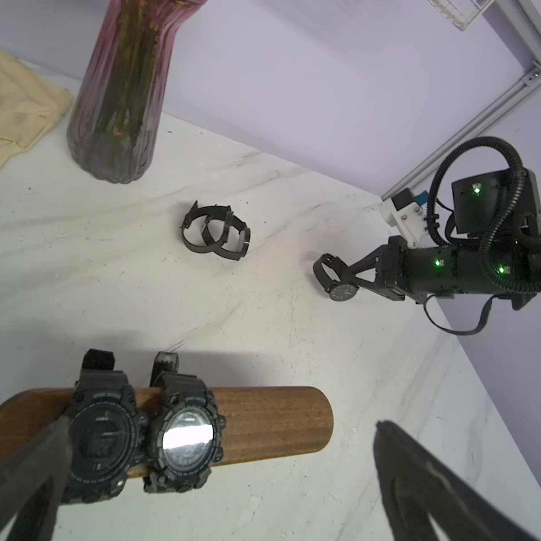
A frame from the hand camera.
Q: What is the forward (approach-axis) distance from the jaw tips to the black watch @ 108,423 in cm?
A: 5.4 cm
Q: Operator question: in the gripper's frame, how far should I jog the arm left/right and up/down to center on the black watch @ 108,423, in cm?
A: 6.7 cm left and 6.4 cm down
